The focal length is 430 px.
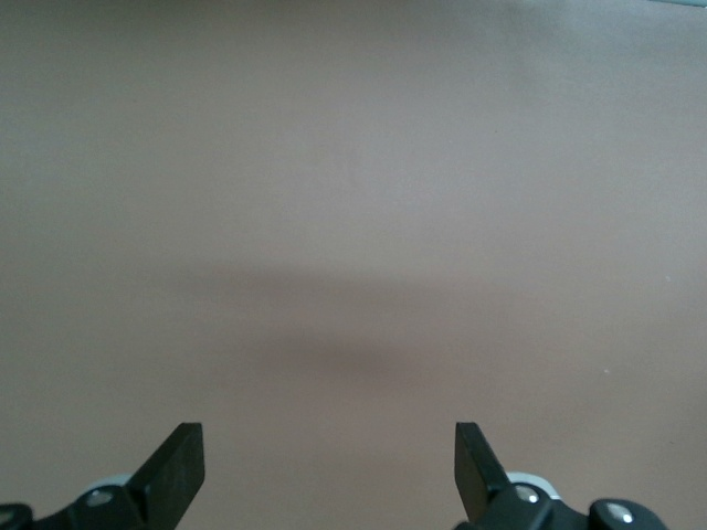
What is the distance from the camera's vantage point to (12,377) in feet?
1.64

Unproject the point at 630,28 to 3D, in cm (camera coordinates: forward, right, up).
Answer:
(45.2, 29.1, 25.7)

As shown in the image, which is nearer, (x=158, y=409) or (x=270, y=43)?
(x=270, y=43)

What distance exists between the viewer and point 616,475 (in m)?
0.50

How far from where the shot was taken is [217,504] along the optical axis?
0.51 meters

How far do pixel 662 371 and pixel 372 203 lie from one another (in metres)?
0.39

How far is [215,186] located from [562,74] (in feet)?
1.30

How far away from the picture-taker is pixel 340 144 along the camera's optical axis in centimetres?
46.7

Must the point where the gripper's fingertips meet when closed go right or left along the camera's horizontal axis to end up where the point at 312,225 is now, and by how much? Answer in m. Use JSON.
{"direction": "left", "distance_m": 0.039}

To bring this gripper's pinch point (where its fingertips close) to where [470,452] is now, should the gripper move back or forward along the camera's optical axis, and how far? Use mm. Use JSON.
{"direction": "back", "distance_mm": 37}

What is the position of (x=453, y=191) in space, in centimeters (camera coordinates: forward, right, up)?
(47.1, 10.6, 8.6)

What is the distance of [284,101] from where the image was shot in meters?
0.46

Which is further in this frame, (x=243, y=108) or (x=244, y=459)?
(x=244, y=459)

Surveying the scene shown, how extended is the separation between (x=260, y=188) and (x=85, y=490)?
1.383 ft

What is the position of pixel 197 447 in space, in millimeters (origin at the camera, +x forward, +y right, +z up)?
(146, -55, -61)

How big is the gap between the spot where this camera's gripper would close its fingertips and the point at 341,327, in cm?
32.4

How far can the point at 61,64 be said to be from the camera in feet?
1.51

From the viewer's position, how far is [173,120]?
0.47 m

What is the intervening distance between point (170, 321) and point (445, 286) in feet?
1.04

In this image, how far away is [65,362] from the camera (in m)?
0.50

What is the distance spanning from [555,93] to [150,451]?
616 millimetres

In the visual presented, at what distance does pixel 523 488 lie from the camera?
104mm

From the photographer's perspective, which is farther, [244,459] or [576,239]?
[244,459]

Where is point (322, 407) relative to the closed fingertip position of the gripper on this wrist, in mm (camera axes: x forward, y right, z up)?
(333, -30, -99)

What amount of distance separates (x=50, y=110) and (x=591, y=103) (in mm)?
592
